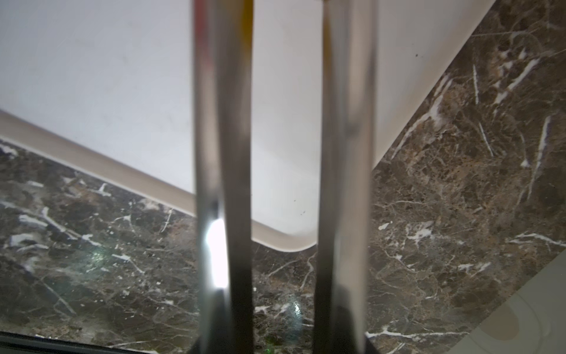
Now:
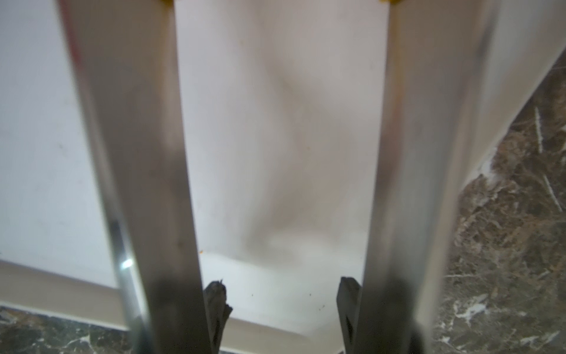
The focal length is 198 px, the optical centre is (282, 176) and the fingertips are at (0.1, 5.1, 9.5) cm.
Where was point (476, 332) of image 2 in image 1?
[423, 254]
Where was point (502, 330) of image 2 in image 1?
[443, 255]
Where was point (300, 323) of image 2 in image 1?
[285, 223]
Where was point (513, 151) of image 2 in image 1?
[455, 100]
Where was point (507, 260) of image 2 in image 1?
[449, 193]
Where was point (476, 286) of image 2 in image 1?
[424, 213]
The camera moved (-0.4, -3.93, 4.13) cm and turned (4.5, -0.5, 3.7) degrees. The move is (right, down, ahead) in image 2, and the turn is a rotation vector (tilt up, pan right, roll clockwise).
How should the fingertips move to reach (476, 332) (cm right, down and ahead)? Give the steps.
In image 1: (423, 254)
Lens distortion: small
With the camera's turn undone = (423, 254) rotated by (-4.5, 0.5, -3.7) degrees = (436, 263)
Parallax in y = 263 - 332 = -69 px
Pixels from centre = 263 - 176 = 87 px
Depth = (focal length * move down - pixels from centre * move ahead) / parallax = (198 * (-3.93) - 87 * 4.13) / (-69) = (-778.14 - 359.31) / (-69) = -1137.45 / (-69) = 16.5 cm
Right of the camera ≈ 16.3 cm
Down from the camera ≈ 12.2 cm
Offset = (right, down, depth) - fingertips = (16.3, 12.2, 16.5) - (0.1, 5.1, 9.5) = (16.2, 7.1, 7.0) cm
Between the fingers? no
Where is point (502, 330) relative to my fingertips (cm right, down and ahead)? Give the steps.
In image 1: (443, 255)
Lens distortion: small
With the camera's turn undone = (443, 255) rotated by (-4.5, 0.5, -3.7) degrees = (457, 263)
Parallax in y = 263 - 330 = -67 px
Pixels from centre = 263 - 176 = 87 px
Depth = (focal length * move down - pixels from centre * move ahead) / parallax = (198 * (-3.93) - 87 * 4.13) / (-67) = (-778.14 - 359.31) / (-67) = -1137.45 / (-67) = 17.0 cm
Right of the camera ≈ 18.9 cm
Down from the camera ≈ 12.4 cm
Offset = (right, down, depth) - fingertips = (18.9, 12.4, 17.0) - (0.1, 5.1, 9.5) = (18.8, 7.3, 7.5) cm
Between the fingers? no
